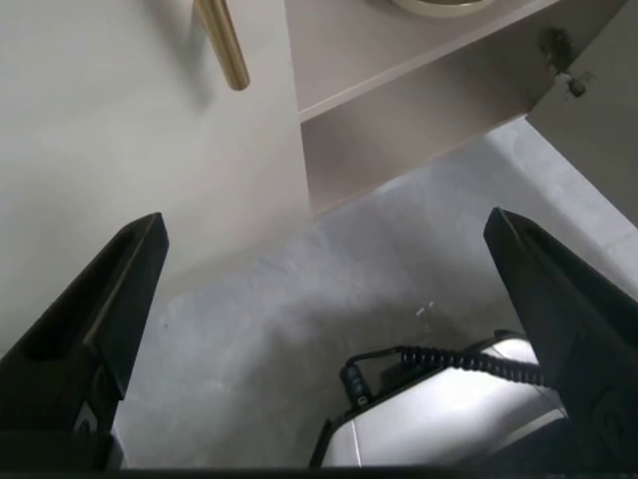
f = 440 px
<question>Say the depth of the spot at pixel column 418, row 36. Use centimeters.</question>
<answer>38 centimeters</answer>
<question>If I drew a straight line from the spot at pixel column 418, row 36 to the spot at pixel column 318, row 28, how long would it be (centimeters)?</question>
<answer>9 centimeters</answer>
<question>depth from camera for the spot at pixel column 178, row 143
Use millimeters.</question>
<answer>246 millimeters</answer>
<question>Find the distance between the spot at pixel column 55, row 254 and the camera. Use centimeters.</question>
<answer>30 centimeters</answer>
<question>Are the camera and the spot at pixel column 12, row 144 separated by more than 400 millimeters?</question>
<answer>no</answer>
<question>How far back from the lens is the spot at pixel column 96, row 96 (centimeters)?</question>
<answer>18 centimeters</answer>
